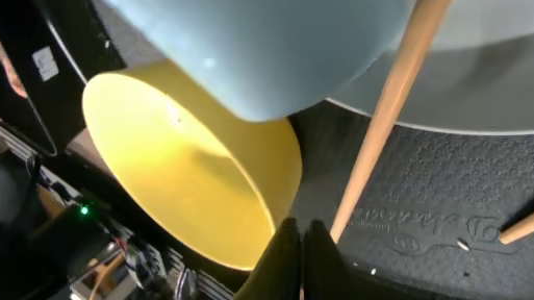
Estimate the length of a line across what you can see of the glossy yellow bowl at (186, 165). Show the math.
Actual size ≈ 11.2 cm
Opposite edges: (83, 107), (289, 208)
Size in the image = √((289 − 83)² + (208 − 107)²) = 229 px
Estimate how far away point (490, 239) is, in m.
0.14
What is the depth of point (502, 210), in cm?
13.3
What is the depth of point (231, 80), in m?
0.07
